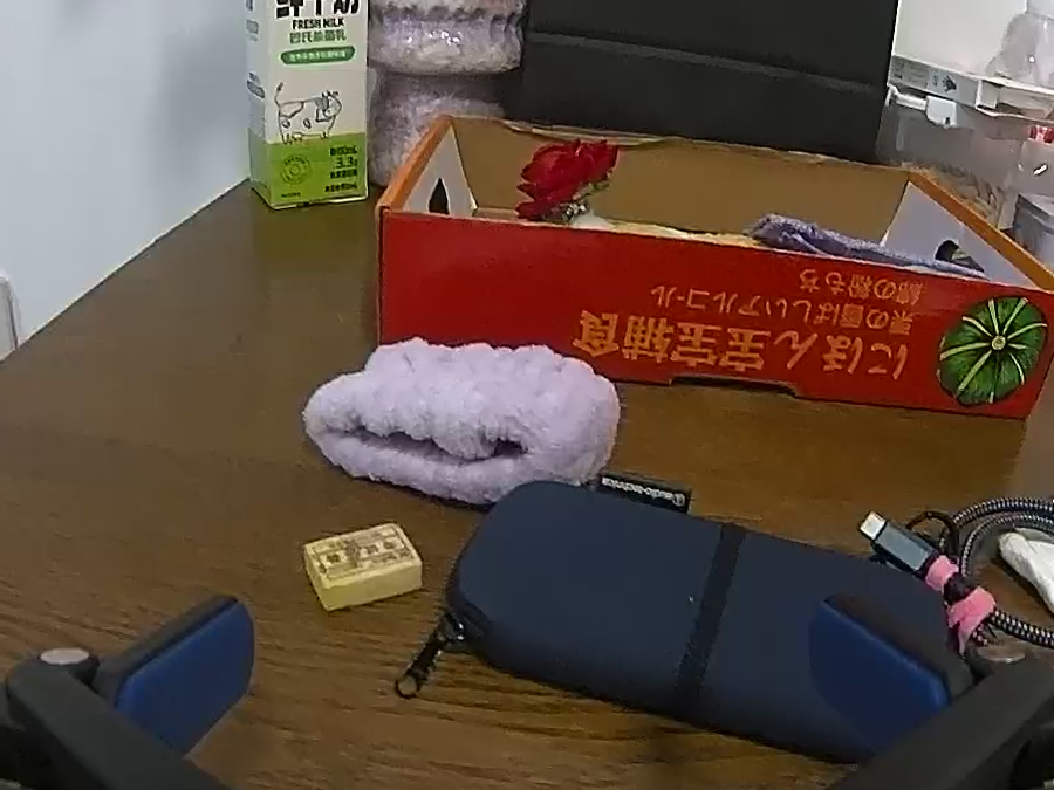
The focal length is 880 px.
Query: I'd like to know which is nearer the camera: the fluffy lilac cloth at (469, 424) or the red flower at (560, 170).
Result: the fluffy lilac cloth
